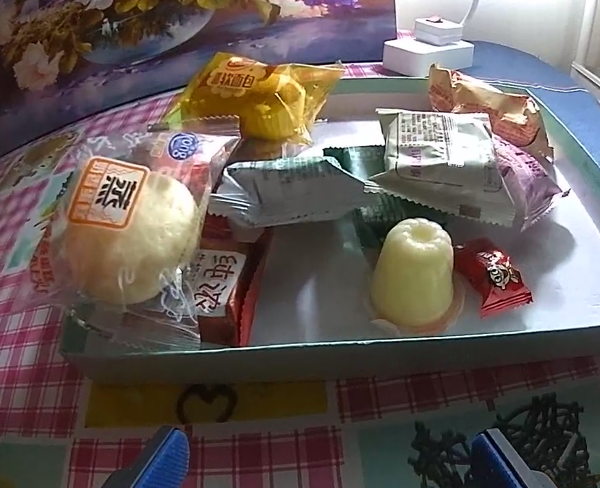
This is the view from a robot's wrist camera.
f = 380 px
Give me the range from the camera to the white charger at (427, 48). (Unit: millimeters) About 342 millimetres
Give me the range from the camera to the small red candy at (498, 277). (Unit: millimeters) About 150 millimetres
Give me the range from the camera to the yellow bread pack at (258, 91). (Unit: millimeters) About 208 millimetres
Give me the range from the camera to the pale yellow jelly cup at (414, 273). (Unit: millimeters) About 138 millimetres
Give me the range from the camera to the spot at pixel (445, 384). (Unit: millimeters) About 137 millimetres
